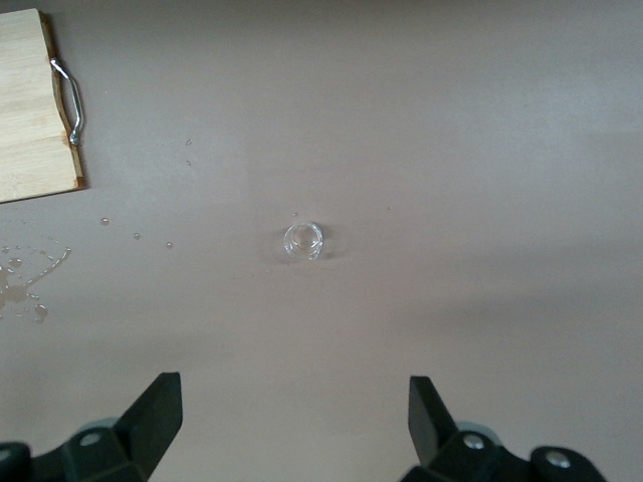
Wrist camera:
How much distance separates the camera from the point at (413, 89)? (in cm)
52.8 centimeters
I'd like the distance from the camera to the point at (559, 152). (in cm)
53.2 centimeters
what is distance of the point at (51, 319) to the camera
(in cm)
59.2 centimeters
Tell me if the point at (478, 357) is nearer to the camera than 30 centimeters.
no
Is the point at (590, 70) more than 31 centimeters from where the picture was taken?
yes
